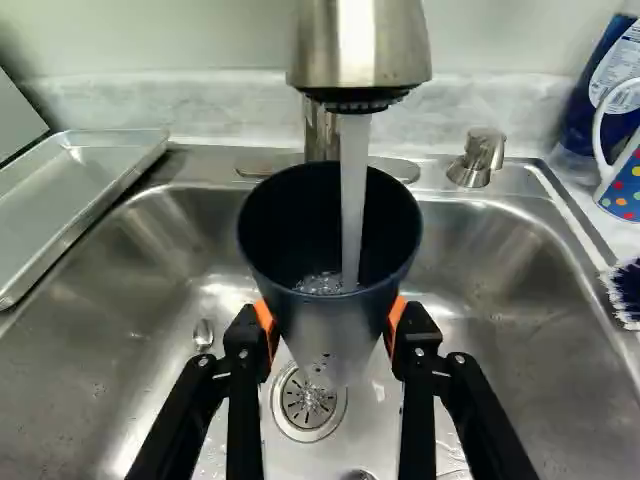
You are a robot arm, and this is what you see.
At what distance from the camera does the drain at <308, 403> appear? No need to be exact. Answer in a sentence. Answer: The depth of the drain at <308, 403> is 0.35 metres.
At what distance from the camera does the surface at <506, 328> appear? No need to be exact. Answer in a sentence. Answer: The depth of the surface at <506, 328> is 0.32 metres.
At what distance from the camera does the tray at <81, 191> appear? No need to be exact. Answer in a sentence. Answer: The depth of the tray at <81, 191> is 0.33 metres.
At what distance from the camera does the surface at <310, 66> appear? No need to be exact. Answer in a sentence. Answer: The depth of the surface at <310, 66> is 0.08 metres.
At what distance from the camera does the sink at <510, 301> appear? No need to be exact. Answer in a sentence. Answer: The depth of the sink at <510, 301> is 0.31 metres.
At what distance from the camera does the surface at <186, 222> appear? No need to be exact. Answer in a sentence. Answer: The depth of the surface at <186, 222> is 0.37 metres.
